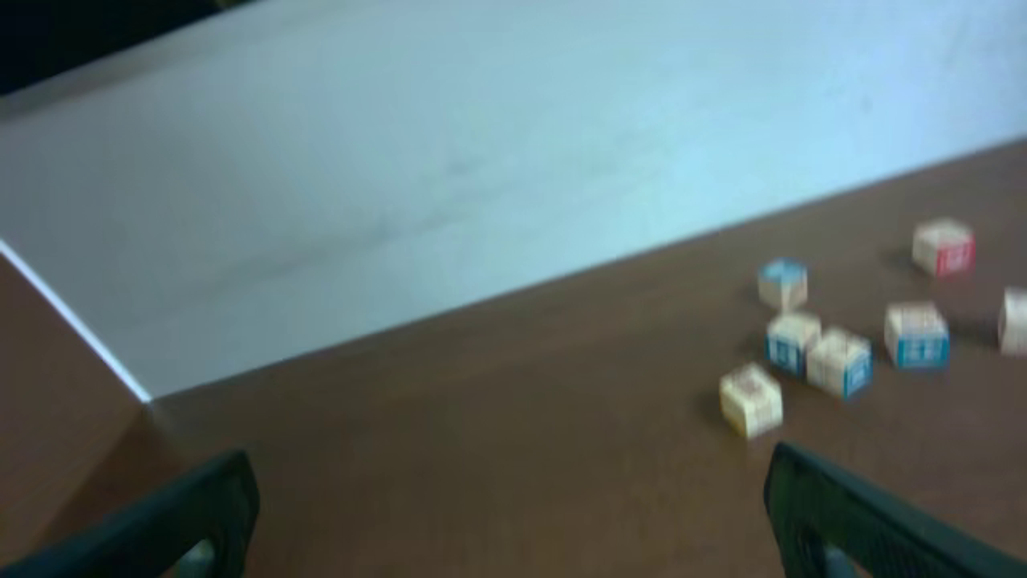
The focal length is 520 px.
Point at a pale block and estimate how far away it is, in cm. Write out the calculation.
Location: (750, 390)
Opposite edges: (722, 413), (778, 388)
Apparent size = sqrt((778 - 722)^2 + (413 - 388)^2) = 61 px
Actual size ≈ 4.4 cm
Depth = focal length * actual size / apparent size = 520 * 4.4 / 61 = 37.5 cm
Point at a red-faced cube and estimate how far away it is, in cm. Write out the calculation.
Location: (942, 240)
Opposite edges: (944, 220), (944, 275)
Apparent size = 275 - 220 = 55 px
Actual size ≈ 5.0 cm
Depth = focal length * actual size / apparent size = 520 * 5.0 / 55 = 47.3 cm
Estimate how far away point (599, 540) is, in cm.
34.8
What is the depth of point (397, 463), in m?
0.467
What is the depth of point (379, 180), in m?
0.578
